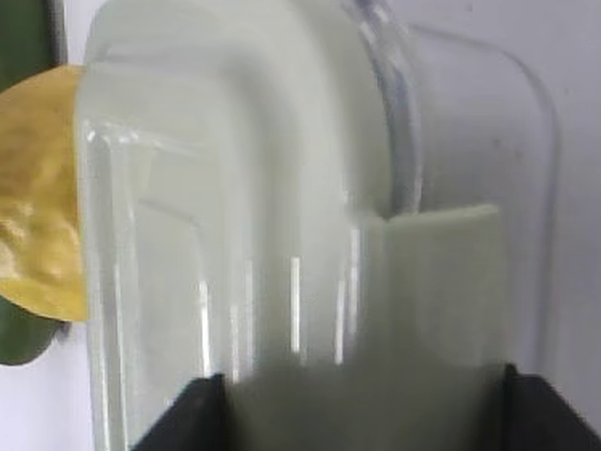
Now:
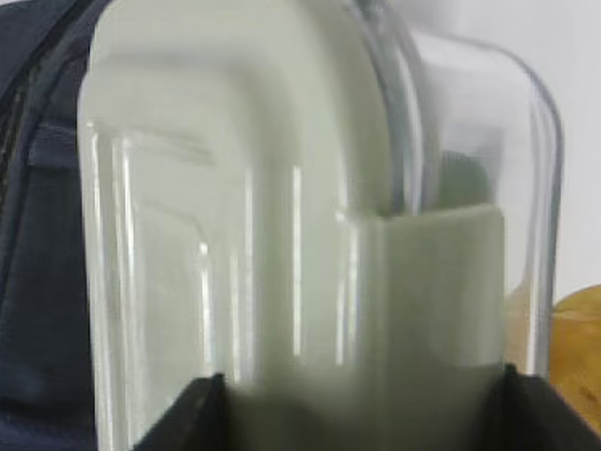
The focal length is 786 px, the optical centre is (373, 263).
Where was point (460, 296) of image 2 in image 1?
moved
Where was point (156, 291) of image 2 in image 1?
moved
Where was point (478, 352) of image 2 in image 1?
moved
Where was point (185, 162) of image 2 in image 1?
moved
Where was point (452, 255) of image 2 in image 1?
moved
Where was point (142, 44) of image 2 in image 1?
moved
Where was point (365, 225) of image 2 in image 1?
moved
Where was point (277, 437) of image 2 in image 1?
moved
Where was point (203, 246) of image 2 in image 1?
moved
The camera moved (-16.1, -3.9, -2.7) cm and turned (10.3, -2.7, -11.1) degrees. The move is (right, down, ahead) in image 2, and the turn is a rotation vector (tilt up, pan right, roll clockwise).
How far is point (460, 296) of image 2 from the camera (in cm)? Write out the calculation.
In image 1: it moved, so can't triangulate
Estimated depth: about 9.9 cm
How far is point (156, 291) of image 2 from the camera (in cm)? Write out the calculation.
In image 1: it moved, so can't triangulate
Estimated depth: about 13.4 cm
